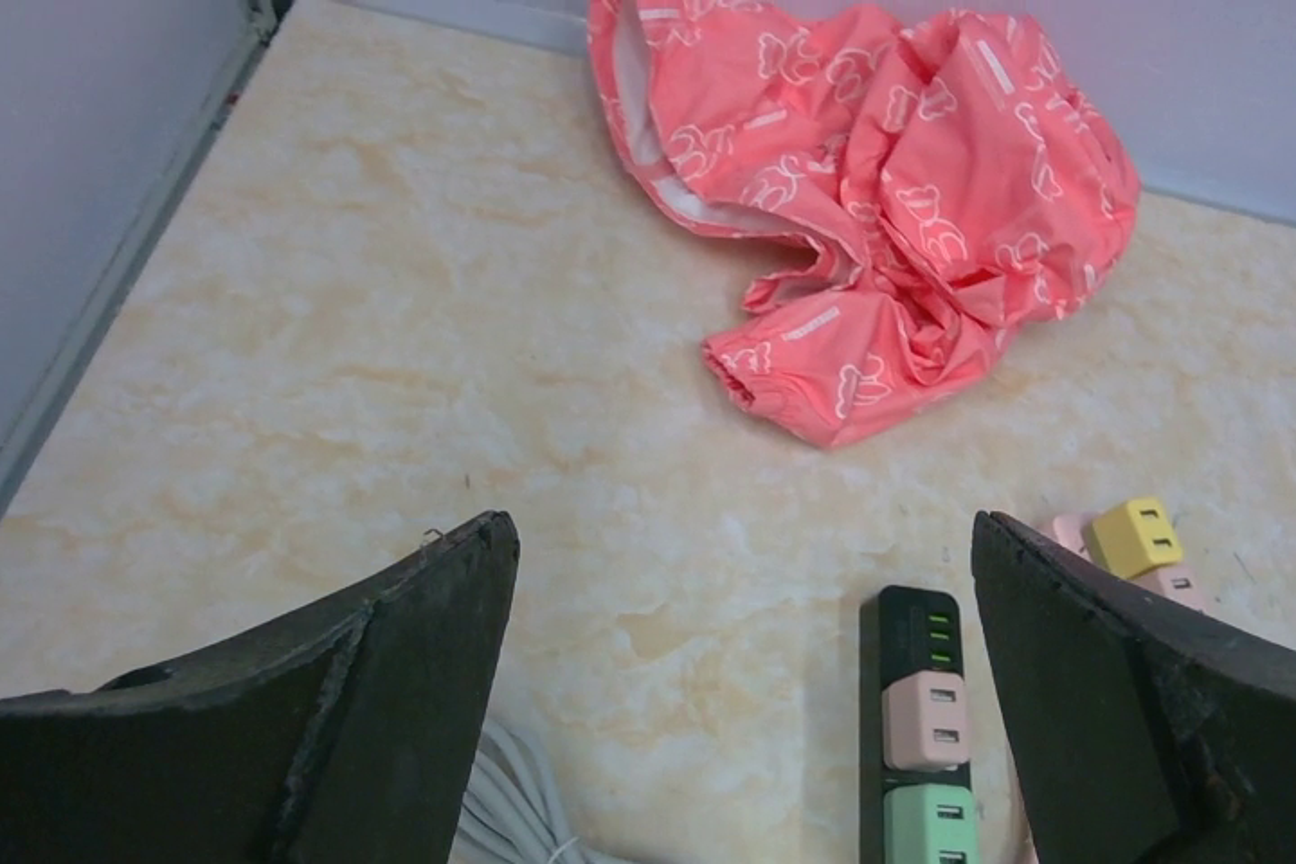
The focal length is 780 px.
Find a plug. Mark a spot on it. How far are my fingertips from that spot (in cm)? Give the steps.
Where the fingertips would meet: pixel (743, 533), depth ~ 14.9 cm
Plug: pixel (929, 810), depth ~ 33.6 cm
Forward = object depth - fingertip depth = 33.6 - 14.9 = 18.7 cm
Right of the fingertips ~ 8.1 cm
Down from the fingertips ~ 14.5 cm
Distance = sqrt(forward**2 + right**2 + down**2) = sqrt(18.7**2 + 8.1**2 + 14.5**2) = 25.0 cm
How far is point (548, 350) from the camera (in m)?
0.492
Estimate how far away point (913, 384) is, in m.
0.511
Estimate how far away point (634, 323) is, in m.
0.516
